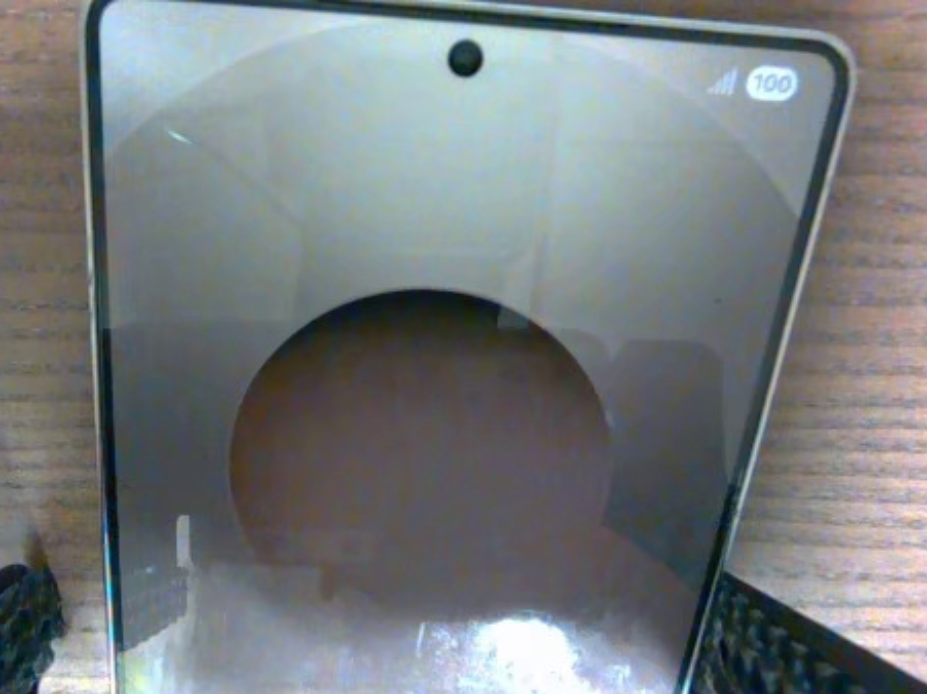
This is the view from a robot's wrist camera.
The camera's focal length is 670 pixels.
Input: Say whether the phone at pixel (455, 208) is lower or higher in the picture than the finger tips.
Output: higher
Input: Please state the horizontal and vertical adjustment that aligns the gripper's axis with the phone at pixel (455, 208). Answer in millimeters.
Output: 11 mm right, then 55 mm up
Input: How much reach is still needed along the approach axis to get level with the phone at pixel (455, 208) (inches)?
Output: 0.3 in
